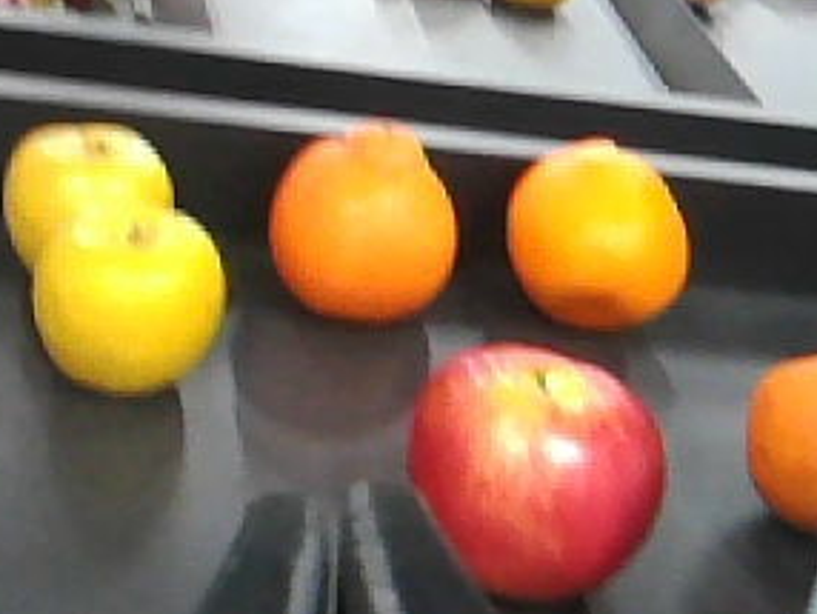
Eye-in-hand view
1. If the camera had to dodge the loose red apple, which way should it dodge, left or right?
Left.
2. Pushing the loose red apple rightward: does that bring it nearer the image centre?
No.
